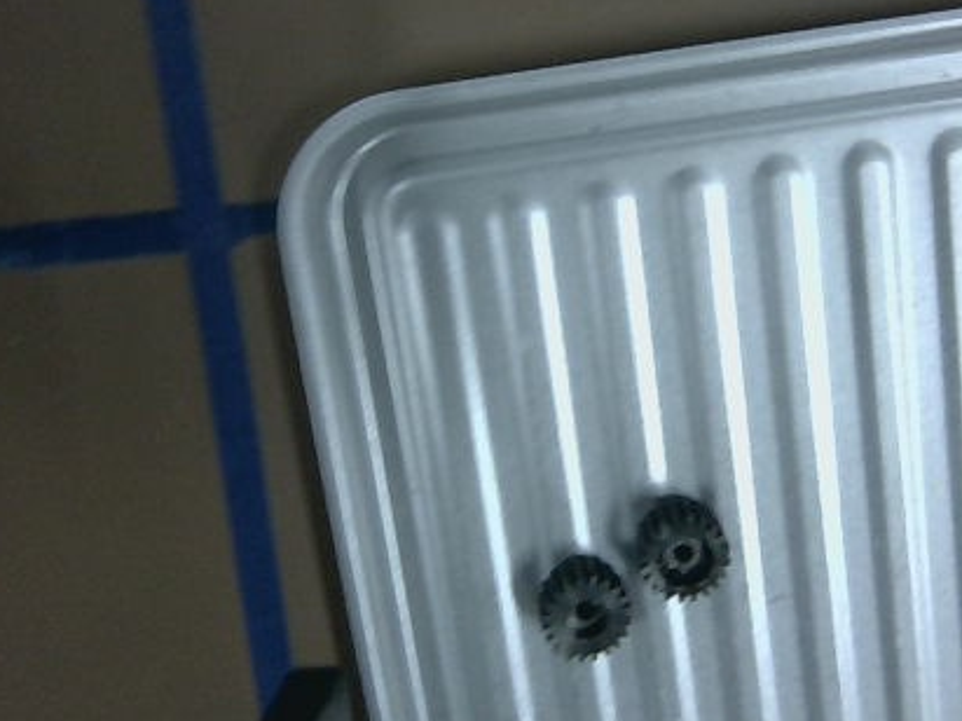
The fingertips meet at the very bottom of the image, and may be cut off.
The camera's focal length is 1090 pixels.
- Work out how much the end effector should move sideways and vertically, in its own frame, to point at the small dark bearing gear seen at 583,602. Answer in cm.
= left by 1.5 and down by 2.6
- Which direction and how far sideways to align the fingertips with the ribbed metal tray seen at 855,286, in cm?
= right by 4.9
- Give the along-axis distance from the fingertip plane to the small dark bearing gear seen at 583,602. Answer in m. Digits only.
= 0.099
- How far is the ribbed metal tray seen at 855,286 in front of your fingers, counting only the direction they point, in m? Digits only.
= 0.102
